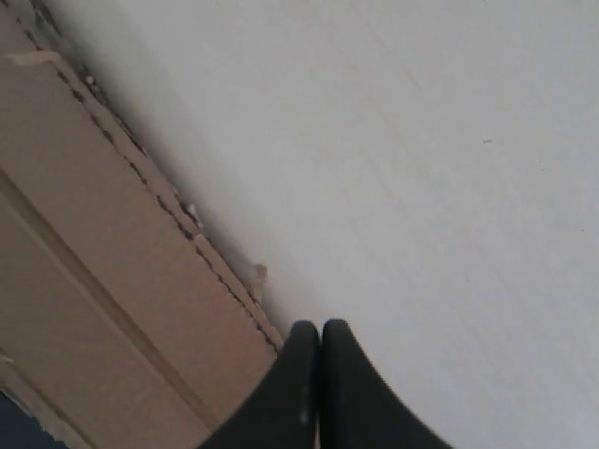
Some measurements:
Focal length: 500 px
The side of the gripper that the tan board at (113, 295) is on is the left.
Along where the gripper points, the separation between its tips and the tan board at (113, 295) is twelve centimetres.
